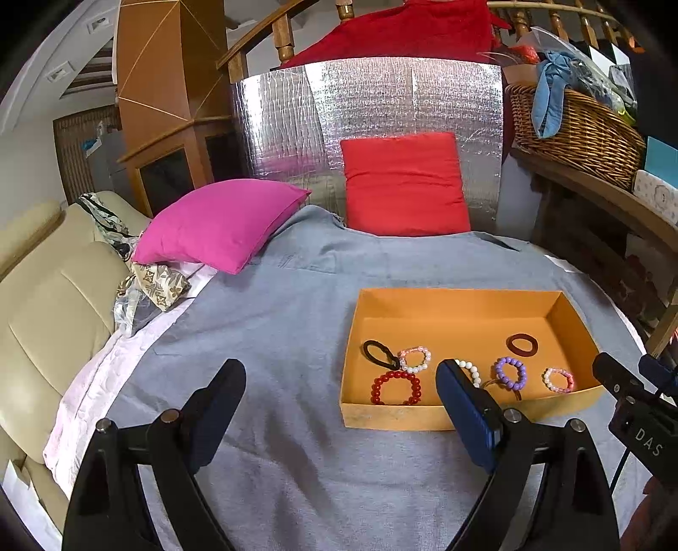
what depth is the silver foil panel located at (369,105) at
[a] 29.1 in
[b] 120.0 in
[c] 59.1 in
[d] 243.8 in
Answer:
a
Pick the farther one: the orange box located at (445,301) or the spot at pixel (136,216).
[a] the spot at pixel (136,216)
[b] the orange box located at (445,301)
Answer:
a
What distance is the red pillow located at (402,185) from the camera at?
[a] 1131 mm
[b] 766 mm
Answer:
b
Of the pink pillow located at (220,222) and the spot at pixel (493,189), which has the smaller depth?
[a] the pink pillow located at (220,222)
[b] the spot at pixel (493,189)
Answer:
a
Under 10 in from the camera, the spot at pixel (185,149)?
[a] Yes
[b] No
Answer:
b
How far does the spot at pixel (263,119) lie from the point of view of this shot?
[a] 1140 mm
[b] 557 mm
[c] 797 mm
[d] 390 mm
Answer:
c
